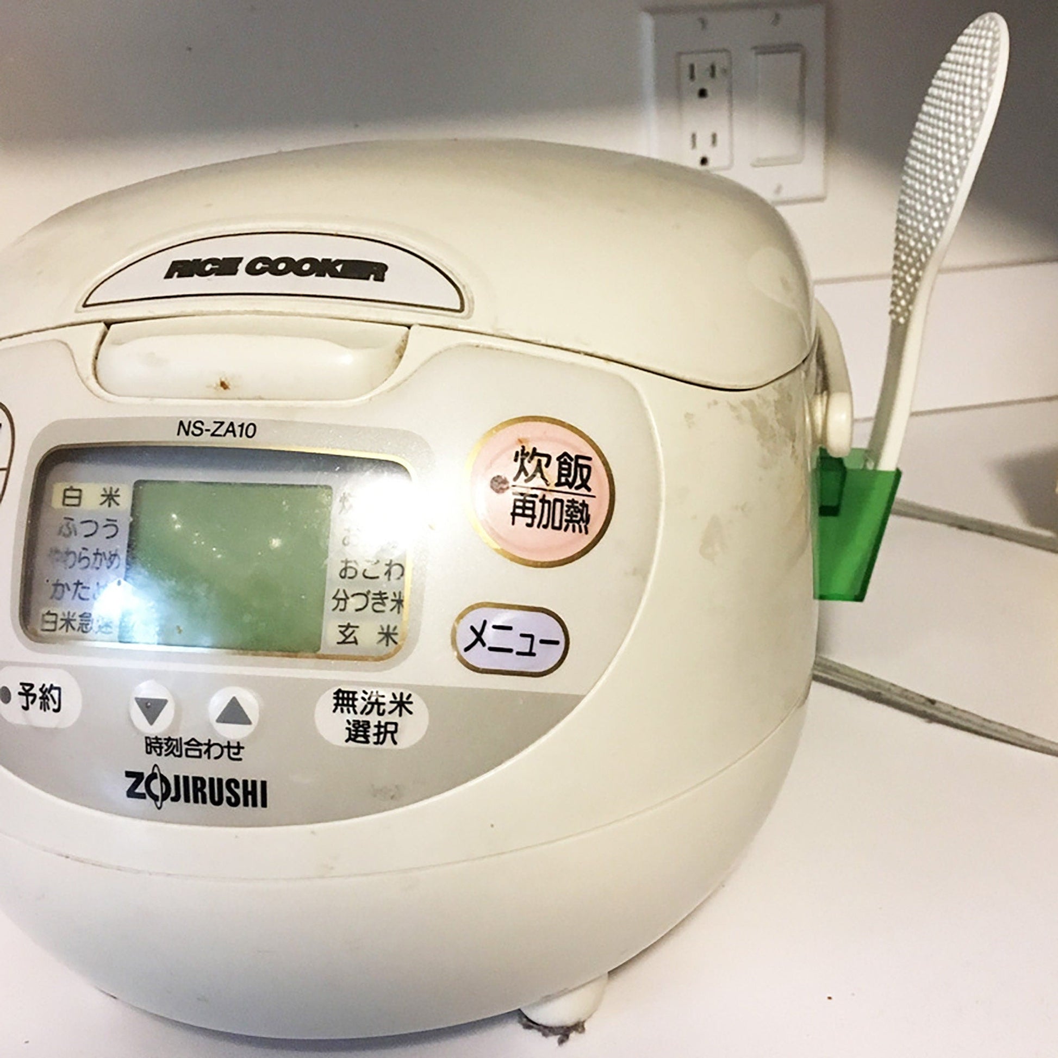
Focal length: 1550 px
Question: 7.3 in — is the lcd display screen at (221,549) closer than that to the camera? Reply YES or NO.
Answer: NO

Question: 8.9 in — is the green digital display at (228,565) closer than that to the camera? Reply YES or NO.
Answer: NO

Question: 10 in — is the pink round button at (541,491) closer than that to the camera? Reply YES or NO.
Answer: NO

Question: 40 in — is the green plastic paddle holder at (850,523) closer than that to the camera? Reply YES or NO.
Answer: YES

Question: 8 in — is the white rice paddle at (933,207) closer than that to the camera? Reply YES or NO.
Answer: NO

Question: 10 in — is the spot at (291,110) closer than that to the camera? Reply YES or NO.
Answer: NO

